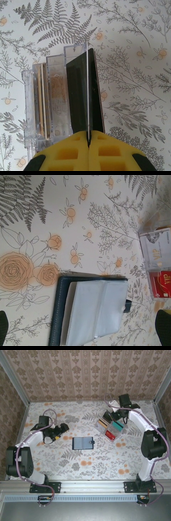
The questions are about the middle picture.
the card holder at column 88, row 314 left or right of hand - Right
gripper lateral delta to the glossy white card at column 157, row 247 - Right by 6 inches
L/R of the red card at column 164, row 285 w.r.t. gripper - Right
